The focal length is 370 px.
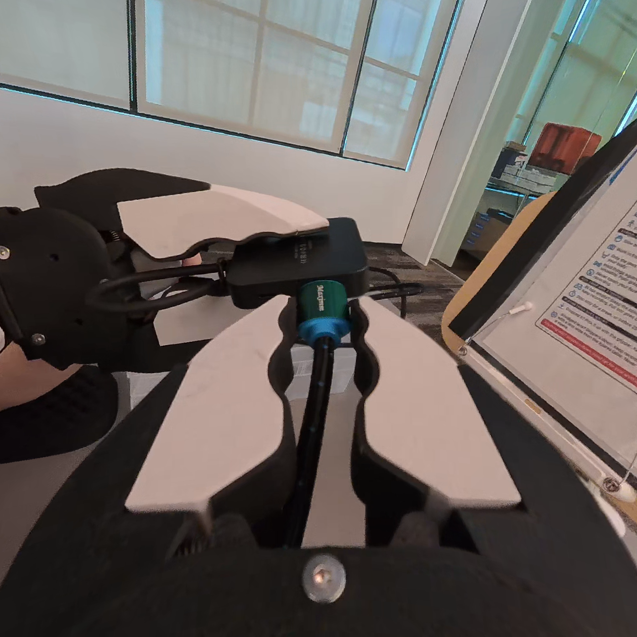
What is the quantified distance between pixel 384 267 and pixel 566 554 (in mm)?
3302

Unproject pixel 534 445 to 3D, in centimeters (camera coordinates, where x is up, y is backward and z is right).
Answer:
(-2.6, -7.2, 4.3)

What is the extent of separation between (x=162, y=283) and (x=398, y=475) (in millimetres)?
163

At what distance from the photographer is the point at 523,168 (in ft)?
10.998

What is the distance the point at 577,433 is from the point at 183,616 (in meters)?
0.411

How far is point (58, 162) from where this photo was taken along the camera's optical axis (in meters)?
2.336

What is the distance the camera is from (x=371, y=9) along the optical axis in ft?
8.715

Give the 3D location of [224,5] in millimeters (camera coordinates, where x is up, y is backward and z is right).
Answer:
(1932, -2321, -578)

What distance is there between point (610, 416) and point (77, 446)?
52.5cm

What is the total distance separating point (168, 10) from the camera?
2.227 m

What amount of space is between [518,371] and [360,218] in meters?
3.217

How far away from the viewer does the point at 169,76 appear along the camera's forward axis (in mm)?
2392

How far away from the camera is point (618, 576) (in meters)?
0.052

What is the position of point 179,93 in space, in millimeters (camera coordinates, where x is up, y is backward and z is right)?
(1465, -2457, -907)

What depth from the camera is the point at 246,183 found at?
9.404ft

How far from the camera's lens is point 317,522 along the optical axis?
372mm

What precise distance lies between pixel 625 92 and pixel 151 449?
5.888 metres

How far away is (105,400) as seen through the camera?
426mm
